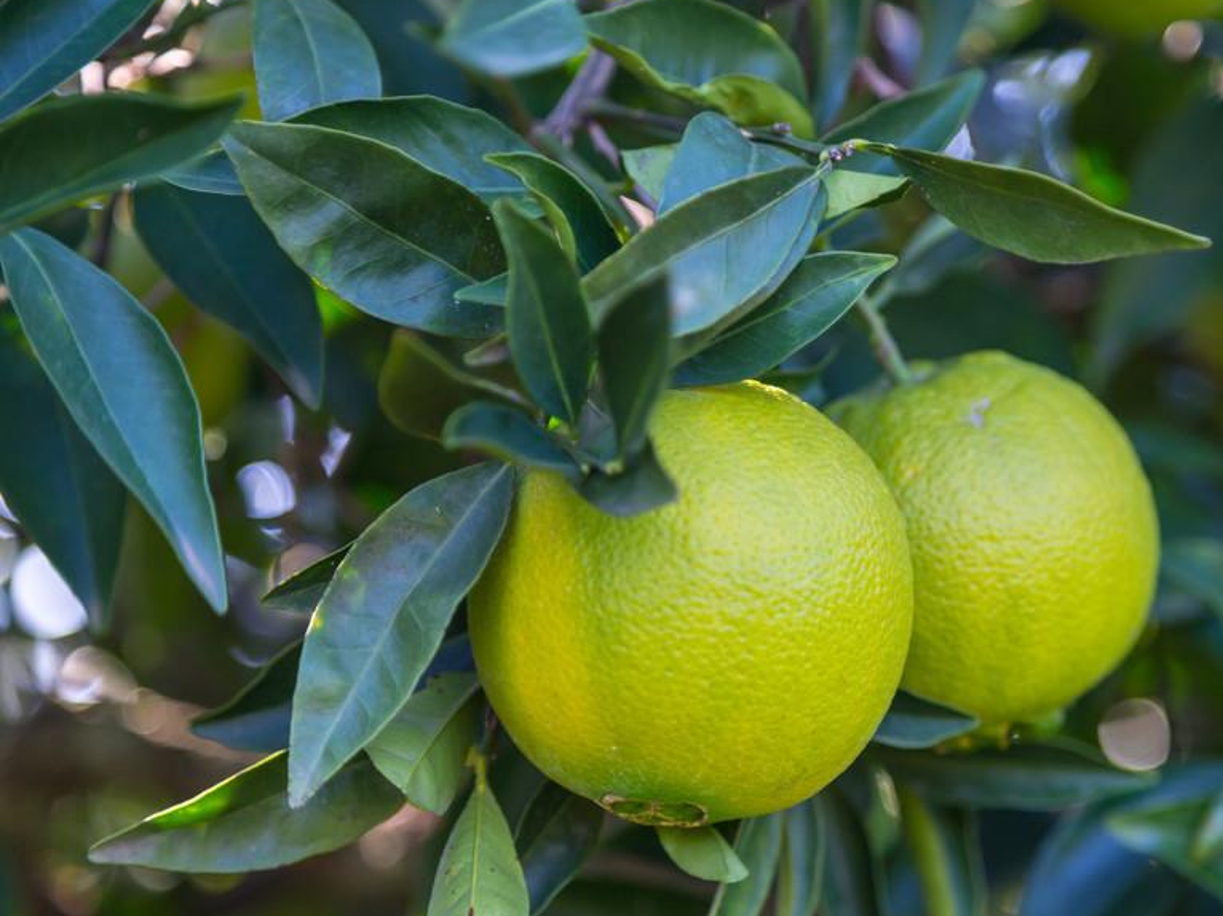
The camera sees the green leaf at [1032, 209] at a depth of 43.2 cm.
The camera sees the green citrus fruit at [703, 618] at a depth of 40.4 cm.
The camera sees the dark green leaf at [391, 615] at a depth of 40.5 cm.
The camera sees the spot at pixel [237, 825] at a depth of 44.5 cm.
